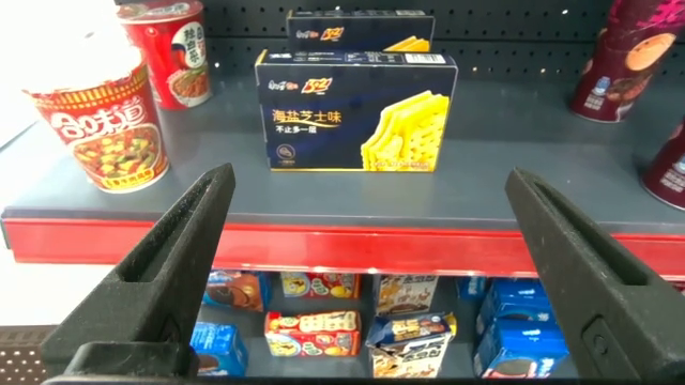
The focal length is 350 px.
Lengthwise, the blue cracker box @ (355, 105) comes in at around 15.7cm.
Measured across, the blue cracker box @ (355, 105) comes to 10.3cm.
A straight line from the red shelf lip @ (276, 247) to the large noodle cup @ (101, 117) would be 16.5cm long.
